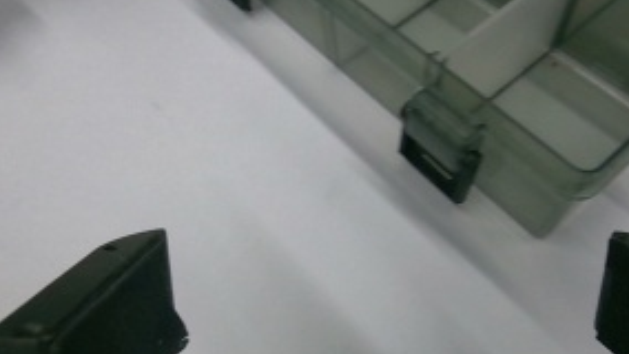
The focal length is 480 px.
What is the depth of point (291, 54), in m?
0.188
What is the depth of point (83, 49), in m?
0.199
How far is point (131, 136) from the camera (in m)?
0.178
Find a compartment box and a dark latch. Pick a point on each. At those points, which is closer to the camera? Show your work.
Compartment box: at (541, 58), depth ≈ 17.3 cm
Dark latch: at (441, 151), depth ≈ 13.4 cm
Compare the depths: 13.4 < 17.3
Closer: dark latch
